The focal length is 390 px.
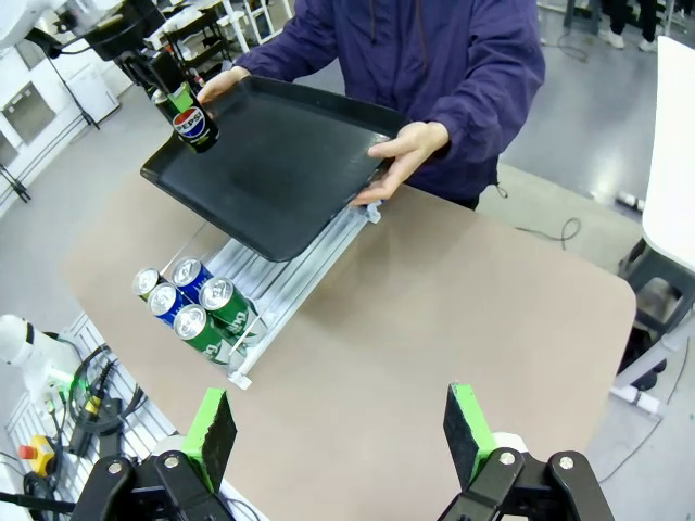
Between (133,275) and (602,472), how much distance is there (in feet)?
5.372

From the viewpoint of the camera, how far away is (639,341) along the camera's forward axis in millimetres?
1221

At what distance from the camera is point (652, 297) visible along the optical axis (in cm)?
135.1

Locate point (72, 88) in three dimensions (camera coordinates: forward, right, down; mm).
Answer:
(2833, -2664, -1758)

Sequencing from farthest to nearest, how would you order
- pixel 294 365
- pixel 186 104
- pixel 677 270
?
1. pixel 677 270
2. pixel 294 365
3. pixel 186 104

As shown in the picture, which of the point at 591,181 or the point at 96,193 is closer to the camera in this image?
the point at 591,181

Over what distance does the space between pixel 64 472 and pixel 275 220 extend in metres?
0.836

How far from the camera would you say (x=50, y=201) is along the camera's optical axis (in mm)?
2716

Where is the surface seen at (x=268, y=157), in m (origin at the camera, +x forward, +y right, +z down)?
(0.581, -0.123, -0.174)

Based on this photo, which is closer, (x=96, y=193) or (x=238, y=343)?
(x=238, y=343)

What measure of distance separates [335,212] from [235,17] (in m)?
2.931

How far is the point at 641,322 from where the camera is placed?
1.146m

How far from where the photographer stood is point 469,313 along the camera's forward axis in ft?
1.874

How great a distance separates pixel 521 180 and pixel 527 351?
154.1 centimetres

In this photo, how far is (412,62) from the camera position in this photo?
0.614 m

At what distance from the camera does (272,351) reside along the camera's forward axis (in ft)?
1.982

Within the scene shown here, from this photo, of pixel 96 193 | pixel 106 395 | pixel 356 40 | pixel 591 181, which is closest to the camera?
pixel 356 40

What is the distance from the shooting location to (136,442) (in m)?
0.712

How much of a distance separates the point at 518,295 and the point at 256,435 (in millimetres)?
448

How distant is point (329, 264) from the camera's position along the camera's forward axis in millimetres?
664

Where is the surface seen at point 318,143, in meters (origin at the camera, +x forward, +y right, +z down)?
(0.570, -0.045, -0.190)

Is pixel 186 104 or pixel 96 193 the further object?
pixel 96 193

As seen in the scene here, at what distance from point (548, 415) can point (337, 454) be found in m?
0.297
